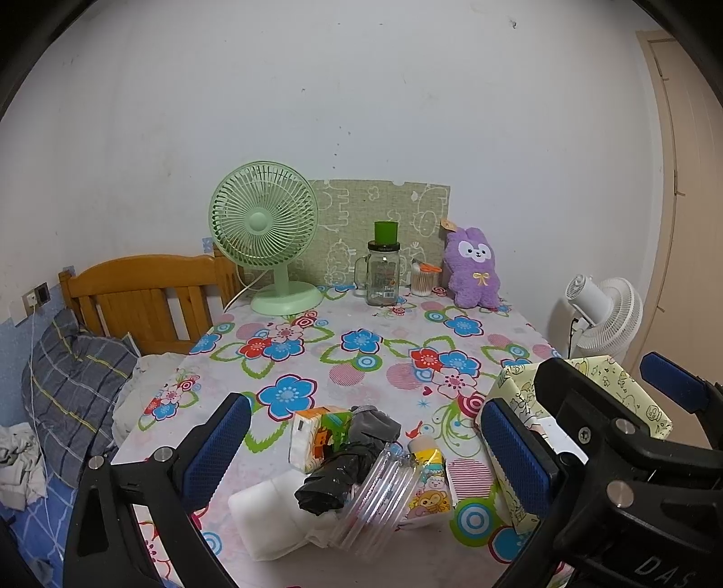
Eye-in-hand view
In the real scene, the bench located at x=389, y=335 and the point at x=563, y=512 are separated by 18.9 inches, point to point.
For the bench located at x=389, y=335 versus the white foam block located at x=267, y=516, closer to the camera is the white foam block.
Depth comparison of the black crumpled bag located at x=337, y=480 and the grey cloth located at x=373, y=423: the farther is the grey cloth.
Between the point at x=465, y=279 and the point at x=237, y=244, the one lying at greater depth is the point at x=465, y=279.
